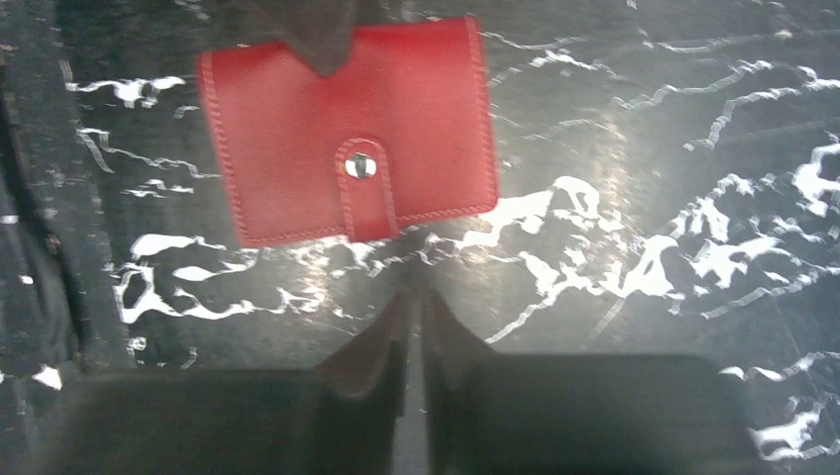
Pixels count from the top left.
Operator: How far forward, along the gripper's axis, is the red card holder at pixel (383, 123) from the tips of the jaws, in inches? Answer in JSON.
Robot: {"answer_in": 2}
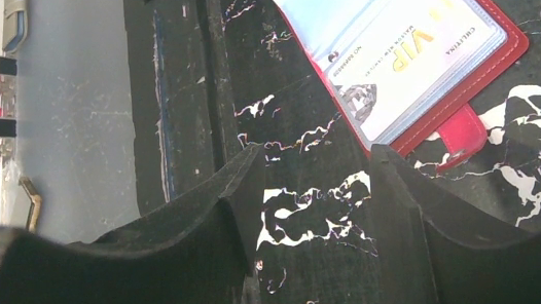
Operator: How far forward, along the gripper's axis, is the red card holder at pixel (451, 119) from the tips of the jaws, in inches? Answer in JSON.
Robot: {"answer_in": 2}
